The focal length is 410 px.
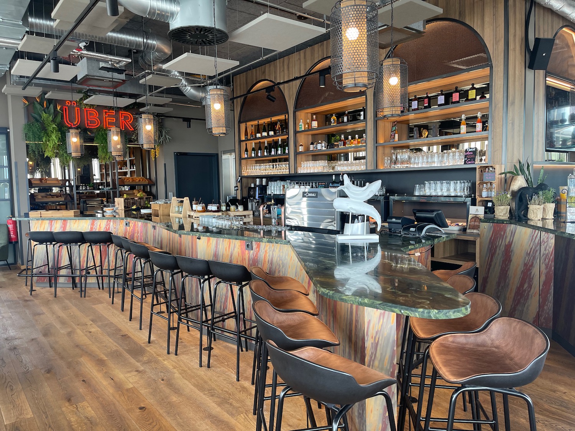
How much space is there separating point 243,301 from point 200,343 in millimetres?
516

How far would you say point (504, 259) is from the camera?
4.07 meters

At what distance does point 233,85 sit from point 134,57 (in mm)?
2233

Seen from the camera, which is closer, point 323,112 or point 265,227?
point 265,227

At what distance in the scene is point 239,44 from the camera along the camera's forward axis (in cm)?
674

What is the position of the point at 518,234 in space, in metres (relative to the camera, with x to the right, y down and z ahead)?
(2.23, 0.18, 3.94)

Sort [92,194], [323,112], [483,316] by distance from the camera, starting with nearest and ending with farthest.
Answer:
[483,316] < [323,112] < [92,194]

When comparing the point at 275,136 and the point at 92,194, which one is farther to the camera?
the point at 92,194

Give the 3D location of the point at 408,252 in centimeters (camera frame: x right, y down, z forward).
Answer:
(86, 26, 291)

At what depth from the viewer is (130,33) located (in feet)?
17.9

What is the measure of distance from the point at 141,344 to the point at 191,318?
585 millimetres

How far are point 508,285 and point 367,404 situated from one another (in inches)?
108

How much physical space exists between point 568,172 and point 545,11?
2.08 m

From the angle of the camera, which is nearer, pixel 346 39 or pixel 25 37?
pixel 346 39

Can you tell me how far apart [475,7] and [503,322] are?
13.9 feet

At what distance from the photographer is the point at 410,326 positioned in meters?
2.12

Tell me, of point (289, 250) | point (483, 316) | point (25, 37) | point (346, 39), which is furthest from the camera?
point (25, 37)

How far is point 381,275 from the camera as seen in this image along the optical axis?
201 cm

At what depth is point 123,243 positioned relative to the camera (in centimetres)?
491

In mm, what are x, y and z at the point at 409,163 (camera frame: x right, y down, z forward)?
(1675, -710, 5613)

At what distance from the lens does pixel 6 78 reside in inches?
309

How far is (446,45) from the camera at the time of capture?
16.6 feet

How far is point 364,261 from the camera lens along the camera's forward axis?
7.75 feet
